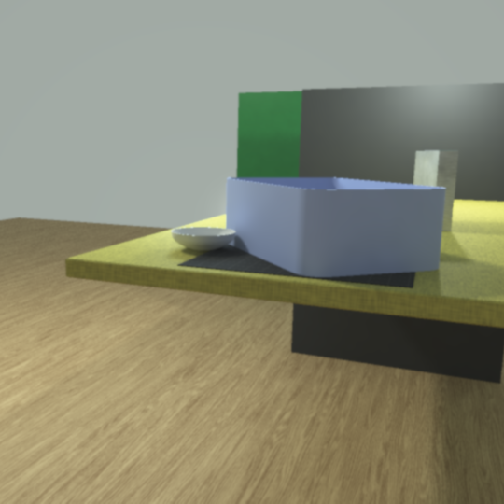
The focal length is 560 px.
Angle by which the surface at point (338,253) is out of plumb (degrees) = 0
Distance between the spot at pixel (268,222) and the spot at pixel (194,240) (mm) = 121
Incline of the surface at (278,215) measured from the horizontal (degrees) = 90
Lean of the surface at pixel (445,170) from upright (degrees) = 0
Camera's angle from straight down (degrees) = 80
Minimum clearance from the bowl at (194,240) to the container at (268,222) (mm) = 5
